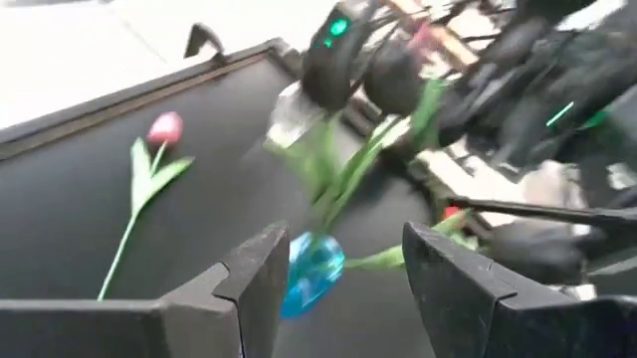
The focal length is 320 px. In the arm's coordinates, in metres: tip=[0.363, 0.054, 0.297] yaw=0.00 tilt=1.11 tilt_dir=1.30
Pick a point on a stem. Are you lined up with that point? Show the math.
Stem: pixel (133, 217)
Going straight down, the gripper lands: below the image
Error right in the image ≈ -0.104 m
Error up in the image ≈ 0.156 m
Image right, in the arm's axes = (cos(yaw), sin(yaw)) = (cos(0.00), sin(0.00)) = (1.000, 0.000)
Image up, in the arm's axes = (-sin(yaw), cos(yaw)) = (0.000, 1.000)
Move = error right × image right + error up × image up = -0.104 × (1.000, 0.000) + 0.156 × (0.000, 1.000) = (-0.104, 0.156) m
New position = tip + move = (0.363, 0.054) + (-0.104, 0.156) = (0.259, 0.210) m
Distance to move = √((-0.104)² + 0.156²) = 0.187 m
Lined up (within 0.02 m)? 0.187 ≥ 0.02, so no
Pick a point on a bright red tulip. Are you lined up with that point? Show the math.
Bright red tulip: pixel (164, 133)
Going straight down, the gripper lands: below the image
Error right in the image ≈ -0.108 m
Error up in the image ≈ 0.287 m
Image right, in the arm's axes = (cos(yaw), sin(yaw)) = (cos(0.00), sin(0.00)) = (1.000, 0.000)
Image up, in the arm's axes = (-sin(yaw), cos(yaw)) = (0.000, 1.000)
Move = error right × image right + error up × image up = -0.108 × (1.000, 0.000) + 0.287 × (0.000, 1.000) = (-0.108, 0.287) m
New position = tip + move = (0.363, 0.054) + (-0.108, 0.287) = (0.255, 0.341) m
Distance to move = √((-0.108)² + 0.287²) = 0.307 m
Lined up (within 0.02 m)? 0.307 ≥ 0.02, so no
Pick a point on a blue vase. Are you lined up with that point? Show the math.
Blue vase: pixel (317, 264)
Going straight down, the gripper lands: below the image
Error right in the image ≈ 0.083 m
Error up in the image ≈ 0.089 m
Image right, in the arm's axes = (cos(yaw), sin(yaw)) = (cos(0.00), sin(0.00)) = (1.000, 0.000)
Image up, in the arm's axes = (-sin(yaw), cos(yaw)) = (0.000, 1.000)
Move = error right × image right + error up × image up = 0.083 × (1.000, 0.000) + 0.089 × (0.000, 1.000) = (0.083, 0.089) m
New position = tip + move = (0.363, 0.054) + (0.083, 0.089) = (0.446, 0.143) m
Distance to move = √(0.083² + 0.089²) = 0.122 m
Lined up (within 0.02 m)? 0.122 ≥ 0.02, so no
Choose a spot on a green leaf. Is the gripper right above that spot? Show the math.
Green leaf: pixel (140, 157)
Going straight down, the gripper lands: below the image
Error right in the image ≈ -0.125 m
Error up in the image ≈ 0.244 m
Image right, in the arm's axes = (cos(yaw), sin(yaw)) = (cos(0.00), sin(0.00)) = (1.000, 0.000)
Image up, in the arm's axes = (-sin(yaw), cos(yaw)) = (0.000, 1.000)
Move = error right × image right + error up × image up = -0.125 × (1.000, 0.000) + 0.244 × (0.000, 1.000) = (-0.125, 0.244) m
New position = tip + move = (0.363, 0.054) + (-0.125, 0.244) = (0.238, 0.298) m
Distance to move = √((-0.125)² + 0.244²) = 0.274 m
Lined up (within 0.02 m)? 0.274 ≥ 0.02, so no
